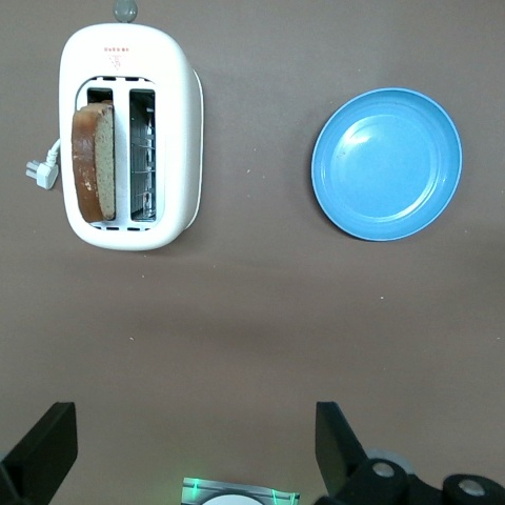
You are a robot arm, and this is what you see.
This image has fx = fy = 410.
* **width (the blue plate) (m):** 0.195
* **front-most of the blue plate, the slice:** slice
